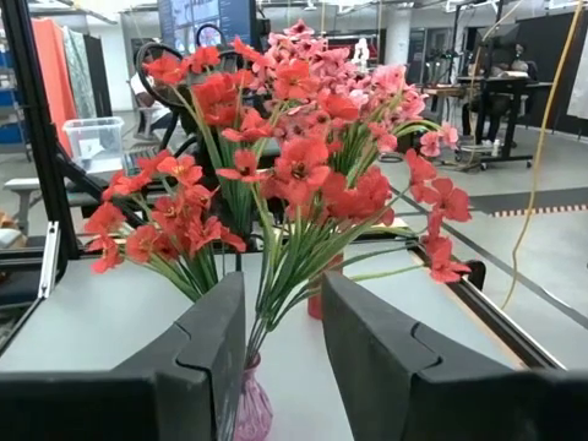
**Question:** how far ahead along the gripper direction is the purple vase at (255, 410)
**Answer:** Roughly 21.8 centimetres.

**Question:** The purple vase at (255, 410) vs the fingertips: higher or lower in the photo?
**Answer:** Lower.

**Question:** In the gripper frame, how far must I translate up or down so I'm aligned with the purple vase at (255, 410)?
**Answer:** Down by 27.0 centimetres.

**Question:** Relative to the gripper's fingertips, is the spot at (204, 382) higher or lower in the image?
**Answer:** Lower.

